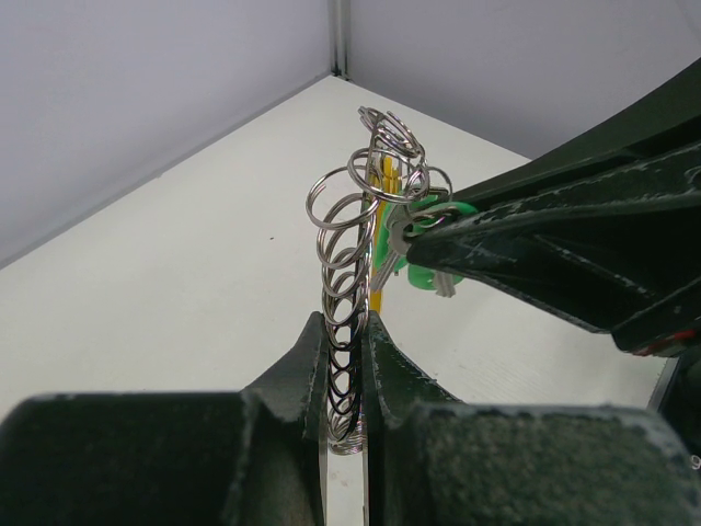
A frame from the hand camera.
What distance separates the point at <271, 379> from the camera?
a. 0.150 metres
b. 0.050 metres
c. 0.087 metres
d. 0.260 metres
c. 0.087 metres
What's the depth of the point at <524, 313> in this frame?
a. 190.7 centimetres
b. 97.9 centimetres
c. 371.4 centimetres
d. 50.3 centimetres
d. 50.3 centimetres
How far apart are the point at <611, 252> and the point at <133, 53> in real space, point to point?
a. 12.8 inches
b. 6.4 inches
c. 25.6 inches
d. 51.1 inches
c. 25.6 inches
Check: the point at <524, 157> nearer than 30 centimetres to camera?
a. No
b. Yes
a. No
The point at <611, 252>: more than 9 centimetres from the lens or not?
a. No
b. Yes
b. Yes
